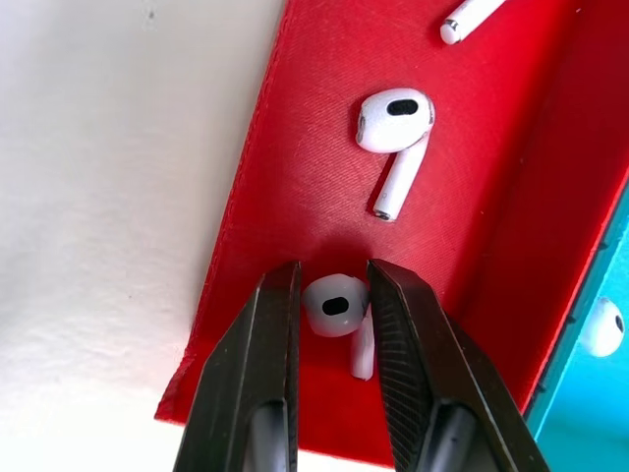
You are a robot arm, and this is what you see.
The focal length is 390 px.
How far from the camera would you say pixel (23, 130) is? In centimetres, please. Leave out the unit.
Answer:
9.4
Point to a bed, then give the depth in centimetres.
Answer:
not in view
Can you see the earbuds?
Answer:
yes
